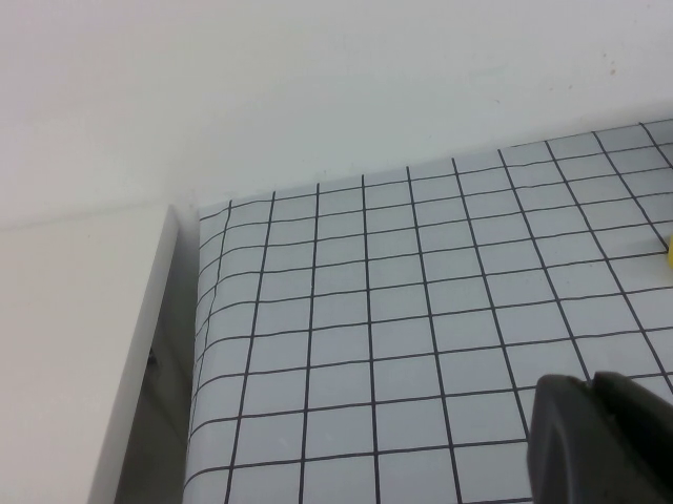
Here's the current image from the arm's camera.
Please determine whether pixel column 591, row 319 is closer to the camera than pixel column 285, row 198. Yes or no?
Yes.
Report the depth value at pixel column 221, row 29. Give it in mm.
Roughly 577 millimeters.
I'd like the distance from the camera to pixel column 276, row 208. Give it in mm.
Roughly 679 millimeters.
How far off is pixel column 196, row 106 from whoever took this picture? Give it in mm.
Roughly 626 millimeters.
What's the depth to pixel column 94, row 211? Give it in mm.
Roughly 701 millimeters.
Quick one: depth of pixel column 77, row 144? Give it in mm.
Roughly 647 millimeters.
